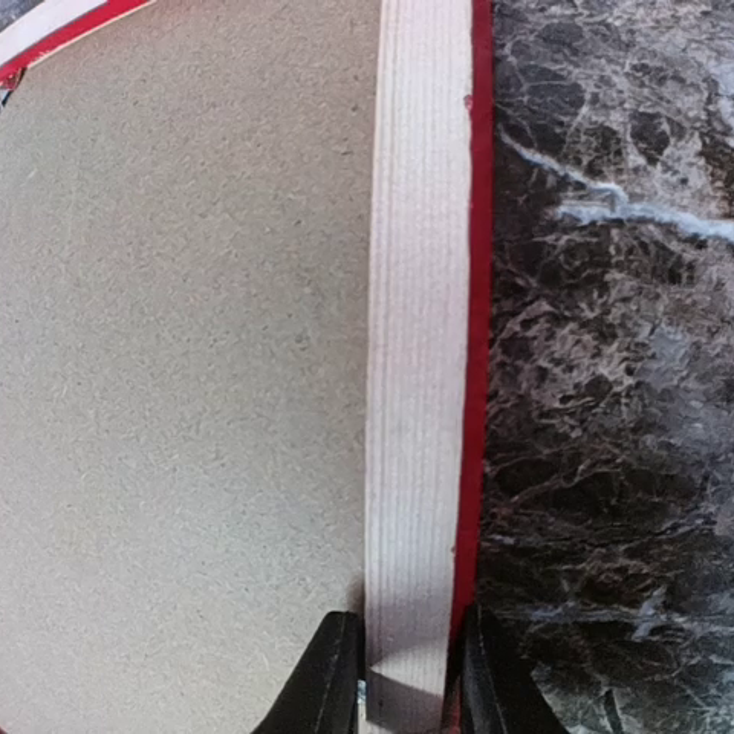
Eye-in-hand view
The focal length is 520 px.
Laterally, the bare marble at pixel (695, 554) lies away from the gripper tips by 5.4 centimeters to the right.
